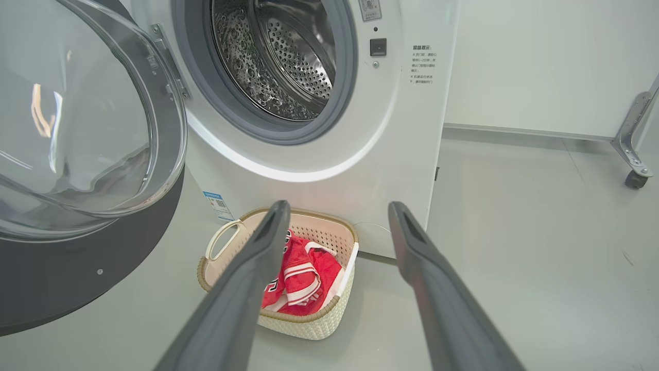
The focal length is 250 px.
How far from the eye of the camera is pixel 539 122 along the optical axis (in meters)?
0.774

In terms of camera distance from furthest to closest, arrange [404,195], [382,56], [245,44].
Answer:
[245,44] > [404,195] > [382,56]

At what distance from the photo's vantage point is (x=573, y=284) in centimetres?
48.2

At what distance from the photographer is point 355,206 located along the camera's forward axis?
0.486m

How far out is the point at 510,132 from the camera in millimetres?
857

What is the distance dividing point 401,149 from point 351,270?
0.673ft

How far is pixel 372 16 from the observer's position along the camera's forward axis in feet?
0.988

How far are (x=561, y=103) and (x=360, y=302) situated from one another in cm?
83.8

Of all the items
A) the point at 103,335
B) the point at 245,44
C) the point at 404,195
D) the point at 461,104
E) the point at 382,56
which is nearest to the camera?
the point at 382,56

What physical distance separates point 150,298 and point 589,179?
122.7 centimetres

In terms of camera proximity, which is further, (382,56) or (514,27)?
(514,27)

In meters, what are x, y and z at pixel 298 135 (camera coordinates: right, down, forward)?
(-0.051, -0.127, 0.445)

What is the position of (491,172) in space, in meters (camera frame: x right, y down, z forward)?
(0.513, -0.107, 0.774)

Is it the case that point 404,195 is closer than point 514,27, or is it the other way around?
point 404,195

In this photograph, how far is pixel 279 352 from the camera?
46.6 cm

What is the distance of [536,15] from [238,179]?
0.870 meters

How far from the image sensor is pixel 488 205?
0.673 meters

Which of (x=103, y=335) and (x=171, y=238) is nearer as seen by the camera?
(x=103, y=335)

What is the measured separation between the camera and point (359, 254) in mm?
605

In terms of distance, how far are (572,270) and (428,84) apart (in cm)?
51.6

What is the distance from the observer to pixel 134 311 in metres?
0.571

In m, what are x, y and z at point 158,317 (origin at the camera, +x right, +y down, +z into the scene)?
(-0.377, 0.246, 0.553)

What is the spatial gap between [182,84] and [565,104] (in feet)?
3.351
